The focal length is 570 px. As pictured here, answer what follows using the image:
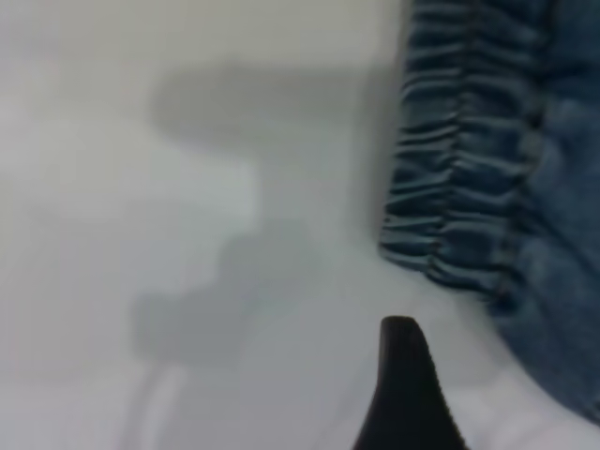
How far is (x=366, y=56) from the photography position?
0.644 feet

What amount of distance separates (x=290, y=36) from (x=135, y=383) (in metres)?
0.134

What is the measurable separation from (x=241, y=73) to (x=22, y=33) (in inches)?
2.76

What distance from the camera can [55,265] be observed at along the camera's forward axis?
198 mm

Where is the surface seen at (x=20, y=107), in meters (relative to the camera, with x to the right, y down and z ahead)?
(-0.093, -0.041, 0.189)

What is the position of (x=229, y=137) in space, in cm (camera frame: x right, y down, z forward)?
(-2.6, -3.3, 19.7)

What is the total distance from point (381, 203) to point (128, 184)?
0.088 meters

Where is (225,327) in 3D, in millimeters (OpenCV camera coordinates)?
(-29, 35, 208)

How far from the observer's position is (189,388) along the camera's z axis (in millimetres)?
210

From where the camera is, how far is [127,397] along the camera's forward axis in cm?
20.9

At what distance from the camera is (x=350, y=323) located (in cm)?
21.3

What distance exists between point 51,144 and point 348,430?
147mm

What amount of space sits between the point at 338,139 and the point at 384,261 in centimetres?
4.7

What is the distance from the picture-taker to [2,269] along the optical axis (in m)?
0.197

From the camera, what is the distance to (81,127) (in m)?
0.191

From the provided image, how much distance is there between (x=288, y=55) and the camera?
19.5 centimetres

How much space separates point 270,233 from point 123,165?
0.055 meters

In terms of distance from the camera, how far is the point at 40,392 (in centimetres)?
20.5
